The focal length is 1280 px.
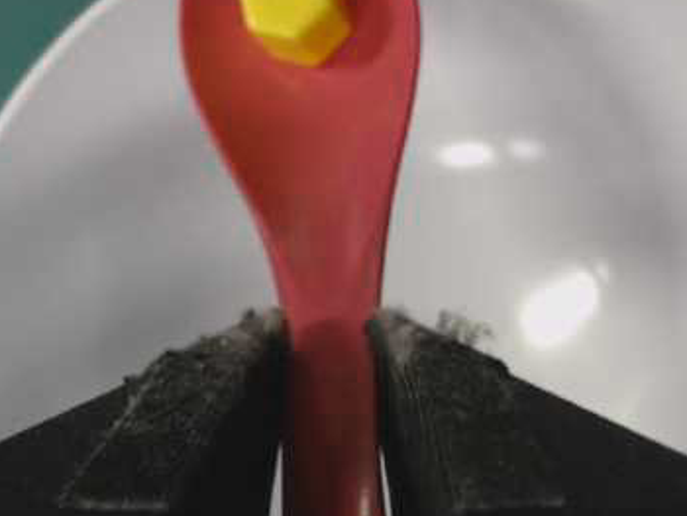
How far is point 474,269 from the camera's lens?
280 millimetres

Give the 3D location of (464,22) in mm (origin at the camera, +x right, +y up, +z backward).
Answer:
(25, 49, -267)

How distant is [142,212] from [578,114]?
9.4cm

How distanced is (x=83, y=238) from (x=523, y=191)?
94 millimetres

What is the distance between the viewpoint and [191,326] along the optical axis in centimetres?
27.9

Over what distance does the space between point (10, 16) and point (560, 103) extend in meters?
0.161

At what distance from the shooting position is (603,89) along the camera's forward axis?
25.8 centimetres

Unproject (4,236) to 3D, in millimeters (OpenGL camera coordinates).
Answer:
(-68, 4, -256)

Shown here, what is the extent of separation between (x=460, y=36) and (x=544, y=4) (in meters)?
0.021

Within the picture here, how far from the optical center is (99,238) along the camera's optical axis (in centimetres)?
26.8

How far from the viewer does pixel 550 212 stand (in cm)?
27.4

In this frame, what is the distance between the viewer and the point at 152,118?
0.269 m

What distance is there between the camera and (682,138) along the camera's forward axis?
0.811 ft

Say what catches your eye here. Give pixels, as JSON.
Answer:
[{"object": "yellow hexagonal prism block", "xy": [293, 4]}, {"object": "pink-red spoon", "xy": [301, 112]}]

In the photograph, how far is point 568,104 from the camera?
26.6 cm
